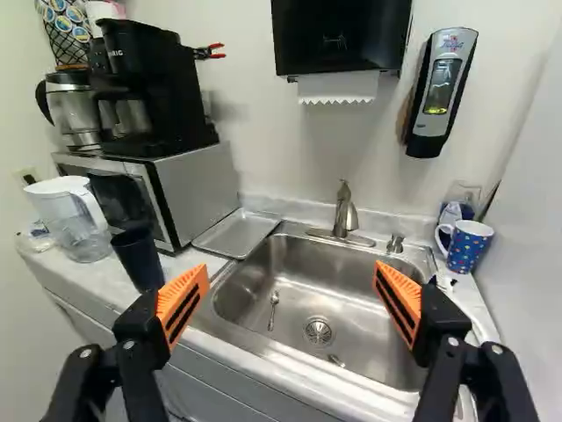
**distance from camera to the tumbler located at x=139, y=260?
a) 50 centimetres
b) 102 centimetres**
a

**What depth does the camera see the blue dotted mug located at x=470, y=247 at?
a) 56 centimetres
b) 37 centimetres**
a

**Say the depth of the spot at x=208, y=170.
a) 126 centimetres
b) 76 centimetres
c) 210 centimetres**
b

